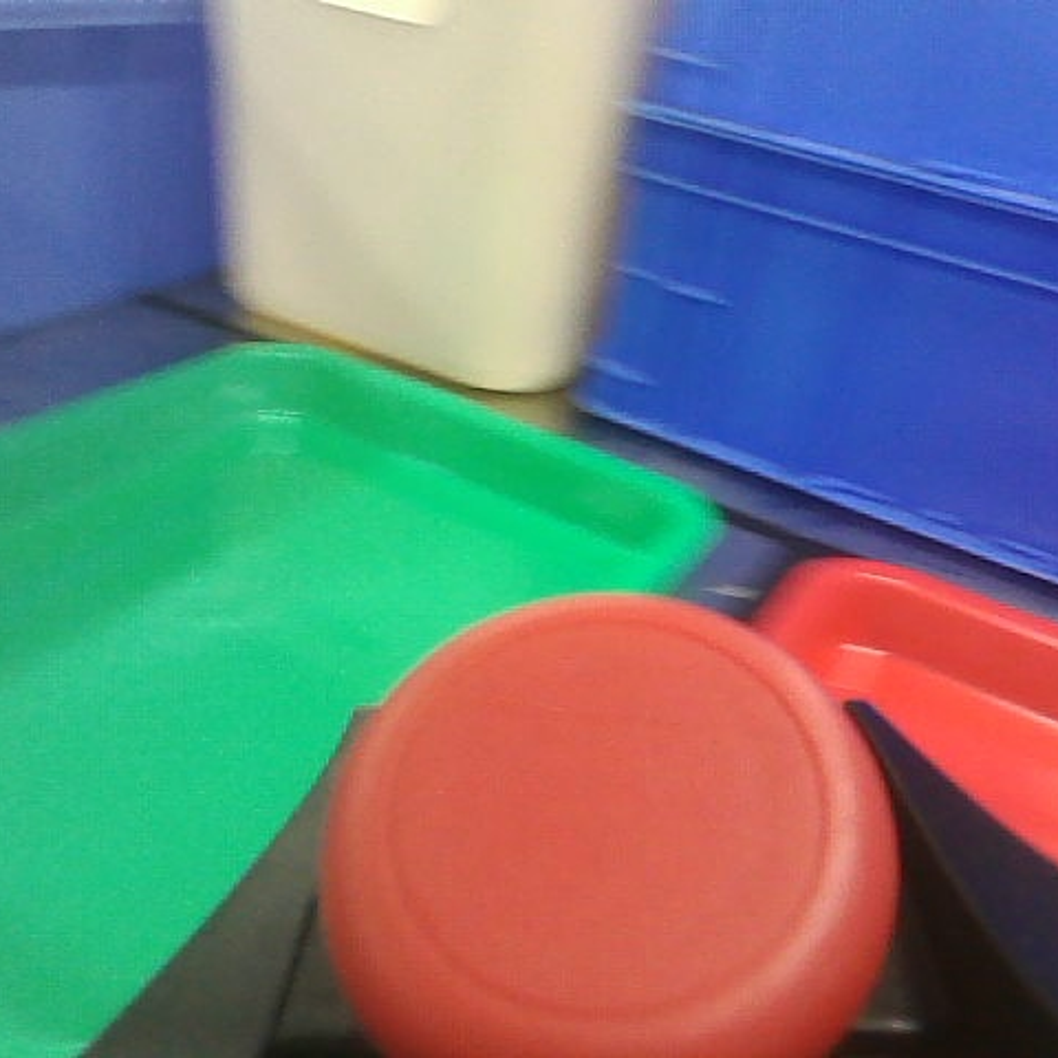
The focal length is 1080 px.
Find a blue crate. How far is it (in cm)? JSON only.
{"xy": [60, 166], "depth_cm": 56.7}
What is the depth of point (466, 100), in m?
0.52
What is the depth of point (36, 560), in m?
0.41
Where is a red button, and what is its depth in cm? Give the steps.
Pixel: (613, 832)
Opposite edges: (329, 826), (891, 826)
Size in the image = 891 − 329 = 562 px
Physical size ≈ 4.0 cm
Depth = focal length × physical size / size in the image = 1080 × 4.0 / 562 = 7.7 cm
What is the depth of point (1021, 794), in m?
0.38
